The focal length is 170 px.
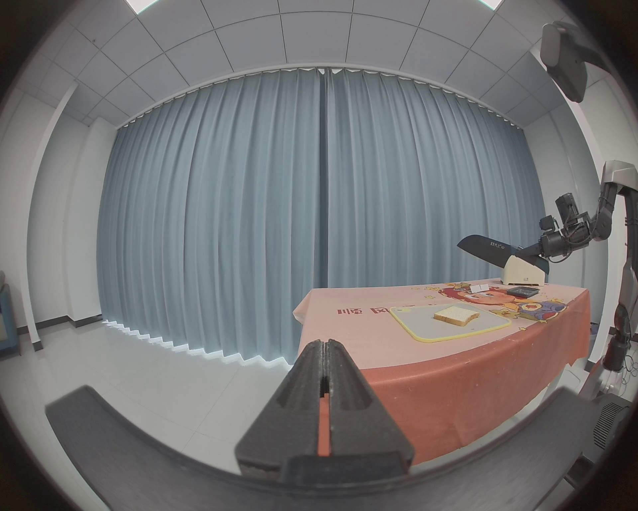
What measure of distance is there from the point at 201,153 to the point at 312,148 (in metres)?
1.017

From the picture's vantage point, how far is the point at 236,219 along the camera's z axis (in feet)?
4.146

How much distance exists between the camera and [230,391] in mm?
893

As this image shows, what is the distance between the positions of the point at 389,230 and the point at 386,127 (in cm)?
95.9

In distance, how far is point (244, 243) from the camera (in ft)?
4.185

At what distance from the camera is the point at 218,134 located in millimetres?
1264

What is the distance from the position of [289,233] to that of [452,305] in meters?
1.051

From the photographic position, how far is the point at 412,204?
127.2 cm

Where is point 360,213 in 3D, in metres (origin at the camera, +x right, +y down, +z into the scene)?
(0.312, -0.314, 1.272)

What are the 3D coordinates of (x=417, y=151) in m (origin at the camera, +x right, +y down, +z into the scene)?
(0.873, -0.912, 1.260)

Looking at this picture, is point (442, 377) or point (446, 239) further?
point (446, 239)

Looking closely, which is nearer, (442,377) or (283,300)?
(442,377)

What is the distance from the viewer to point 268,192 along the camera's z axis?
4.088ft

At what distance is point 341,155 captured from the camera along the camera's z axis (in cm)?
126.7

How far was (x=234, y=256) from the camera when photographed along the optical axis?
49.95 inches

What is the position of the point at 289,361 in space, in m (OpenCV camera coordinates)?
(-0.241, 0.878, 1.274)

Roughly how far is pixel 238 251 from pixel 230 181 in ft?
1.916

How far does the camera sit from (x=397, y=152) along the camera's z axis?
1271mm

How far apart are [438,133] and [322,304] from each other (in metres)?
1.900

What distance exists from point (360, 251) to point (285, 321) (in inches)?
30.68

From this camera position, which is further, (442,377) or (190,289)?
(190,289)
